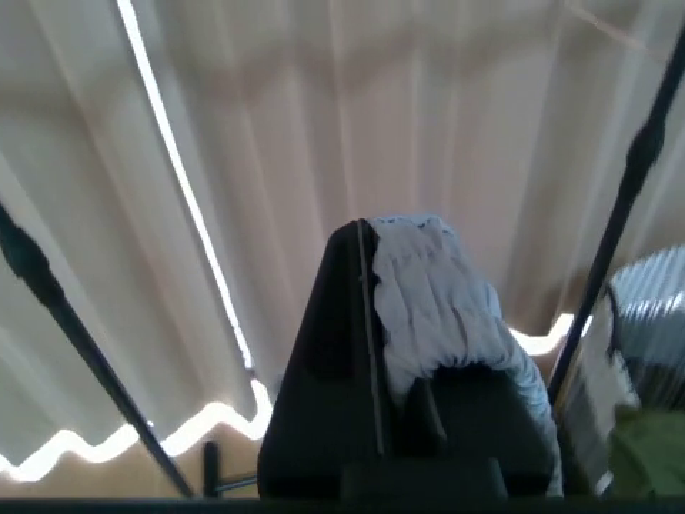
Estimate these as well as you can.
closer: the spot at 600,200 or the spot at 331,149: the spot at 331,149
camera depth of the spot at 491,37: 27 in
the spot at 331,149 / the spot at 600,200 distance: 23 in
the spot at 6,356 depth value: 36 in
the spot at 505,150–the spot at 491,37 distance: 8 in
